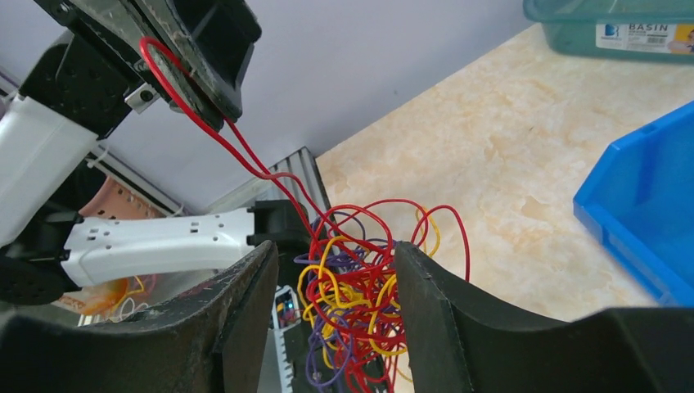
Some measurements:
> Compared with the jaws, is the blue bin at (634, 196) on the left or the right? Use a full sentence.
Horizontally, the blue bin at (634, 196) is offset from the gripper to the right.
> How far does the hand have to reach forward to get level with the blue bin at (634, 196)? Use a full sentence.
Along the gripper's pointing direction, the blue bin at (634, 196) lies ahead of the fingertips by 15.2 cm.
